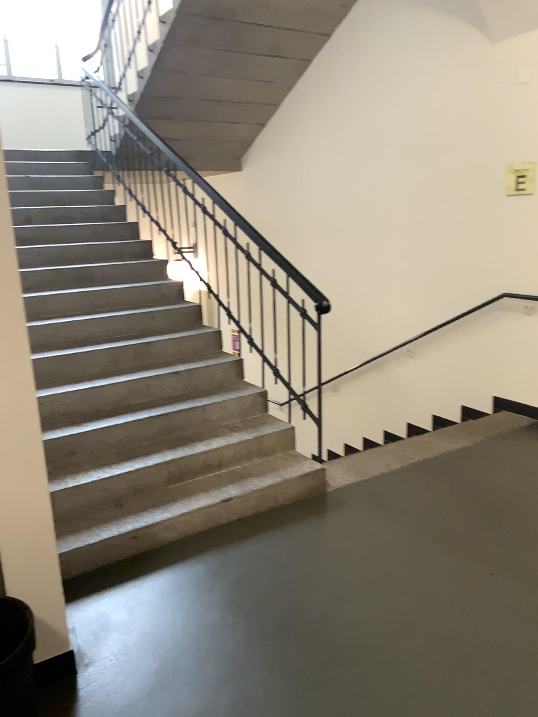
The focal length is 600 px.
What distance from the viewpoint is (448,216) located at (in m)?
4.61

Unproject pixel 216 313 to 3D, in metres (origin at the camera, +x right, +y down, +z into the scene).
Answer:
(-0.38, -0.27, 4.32)

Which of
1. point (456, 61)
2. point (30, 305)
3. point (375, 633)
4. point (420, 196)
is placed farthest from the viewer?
point (420, 196)

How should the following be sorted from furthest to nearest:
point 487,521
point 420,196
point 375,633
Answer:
point 420,196 → point 487,521 → point 375,633

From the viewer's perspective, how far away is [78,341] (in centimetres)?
378

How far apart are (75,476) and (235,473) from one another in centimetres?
83

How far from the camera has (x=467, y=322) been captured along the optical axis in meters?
4.64

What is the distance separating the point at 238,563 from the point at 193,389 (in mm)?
1311

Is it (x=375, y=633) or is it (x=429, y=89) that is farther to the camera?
(x=429, y=89)

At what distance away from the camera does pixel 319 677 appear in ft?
6.46

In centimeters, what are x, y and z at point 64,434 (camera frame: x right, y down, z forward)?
(-109, 45, 318)

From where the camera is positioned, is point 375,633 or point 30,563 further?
point 375,633

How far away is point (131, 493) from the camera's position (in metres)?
2.98

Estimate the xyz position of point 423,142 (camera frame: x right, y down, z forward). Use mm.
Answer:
(1233, -1651, 4727)

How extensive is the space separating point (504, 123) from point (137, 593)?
3738mm

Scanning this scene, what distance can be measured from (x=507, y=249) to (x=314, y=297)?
1.90 metres

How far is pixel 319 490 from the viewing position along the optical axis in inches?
130

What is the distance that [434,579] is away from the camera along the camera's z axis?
2.48 metres

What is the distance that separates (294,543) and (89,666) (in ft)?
3.47

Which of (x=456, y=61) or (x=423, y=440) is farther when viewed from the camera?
(x=456, y=61)

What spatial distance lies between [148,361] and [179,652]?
6.68 feet

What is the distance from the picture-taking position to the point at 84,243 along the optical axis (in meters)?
4.77

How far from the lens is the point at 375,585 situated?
2.44m
